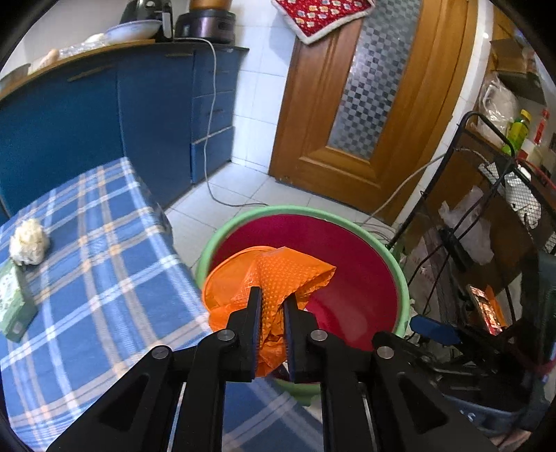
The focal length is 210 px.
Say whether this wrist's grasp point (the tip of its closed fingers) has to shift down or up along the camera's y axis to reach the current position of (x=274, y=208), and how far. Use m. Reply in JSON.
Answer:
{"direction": "up", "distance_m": 0.075}

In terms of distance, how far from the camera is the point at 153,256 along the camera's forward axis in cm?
18.3

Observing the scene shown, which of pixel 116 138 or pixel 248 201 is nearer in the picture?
pixel 116 138

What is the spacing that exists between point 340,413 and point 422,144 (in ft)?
4.019

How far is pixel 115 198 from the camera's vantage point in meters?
0.228

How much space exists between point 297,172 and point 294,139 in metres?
0.202

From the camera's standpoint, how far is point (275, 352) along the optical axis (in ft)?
0.326

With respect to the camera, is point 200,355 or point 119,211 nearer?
point 200,355

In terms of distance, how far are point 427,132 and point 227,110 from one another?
1.104 metres

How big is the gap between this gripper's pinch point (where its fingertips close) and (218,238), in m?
0.130

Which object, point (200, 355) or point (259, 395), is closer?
point (200, 355)

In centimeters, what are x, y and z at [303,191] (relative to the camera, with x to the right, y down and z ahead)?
(18.7, -28.3, 129.8)

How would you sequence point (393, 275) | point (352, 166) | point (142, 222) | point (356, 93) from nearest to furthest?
point (142, 222) < point (393, 275) < point (356, 93) < point (352, 166)

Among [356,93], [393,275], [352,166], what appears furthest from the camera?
[352,166]

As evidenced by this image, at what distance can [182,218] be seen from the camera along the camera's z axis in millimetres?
982

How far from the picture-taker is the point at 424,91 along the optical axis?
2.157 ft

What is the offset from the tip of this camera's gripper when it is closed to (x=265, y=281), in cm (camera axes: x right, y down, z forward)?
(-0.4, -1.1, -1.7)

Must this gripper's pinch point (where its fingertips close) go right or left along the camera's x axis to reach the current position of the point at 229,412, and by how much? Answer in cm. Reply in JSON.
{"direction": "left", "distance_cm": 3.0}

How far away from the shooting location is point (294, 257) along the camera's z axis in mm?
124

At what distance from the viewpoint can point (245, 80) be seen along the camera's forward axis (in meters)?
0.985

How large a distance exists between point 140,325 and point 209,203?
1.009 metres

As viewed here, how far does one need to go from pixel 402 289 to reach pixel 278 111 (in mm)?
1154

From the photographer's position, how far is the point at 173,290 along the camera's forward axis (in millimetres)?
165

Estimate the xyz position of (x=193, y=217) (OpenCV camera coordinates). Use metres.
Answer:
(-0.393, -0.099, 1.003)

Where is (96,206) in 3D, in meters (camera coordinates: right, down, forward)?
(-0.236, -0.042, 0.213)

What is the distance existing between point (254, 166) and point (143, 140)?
2.670 ft

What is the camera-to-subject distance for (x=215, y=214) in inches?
41.11
